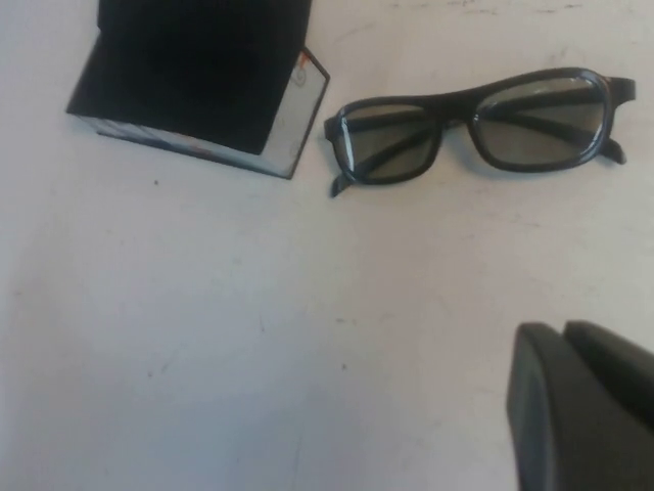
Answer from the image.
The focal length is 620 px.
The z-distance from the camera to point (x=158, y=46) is 40.0 centimetres.
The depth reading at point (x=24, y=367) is 46.3 centimetres.
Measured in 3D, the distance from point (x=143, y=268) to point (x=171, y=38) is 15.5 centimetres.
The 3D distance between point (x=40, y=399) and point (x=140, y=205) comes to 15.6 centimetres.
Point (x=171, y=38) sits 39.7 centimetres from the camera.
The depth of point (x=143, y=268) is 43.7 centimetres.
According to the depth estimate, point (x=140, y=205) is 45.8 centimetres from the camera.
